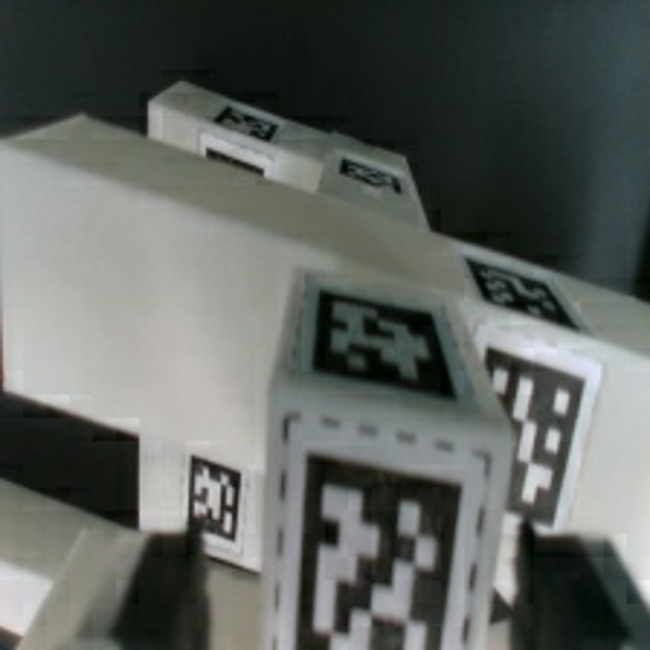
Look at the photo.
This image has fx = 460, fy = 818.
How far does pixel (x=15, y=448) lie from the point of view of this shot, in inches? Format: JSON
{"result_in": 8.6}

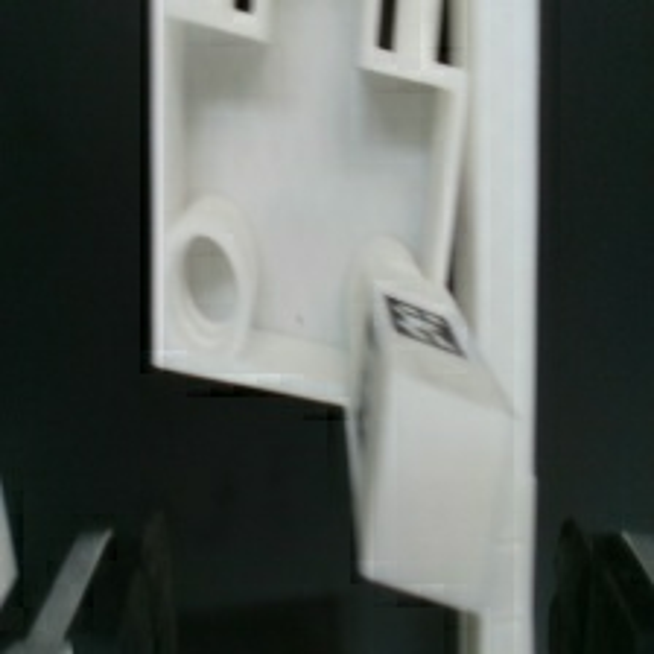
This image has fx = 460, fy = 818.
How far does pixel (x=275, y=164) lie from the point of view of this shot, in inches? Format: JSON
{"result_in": 7.1}

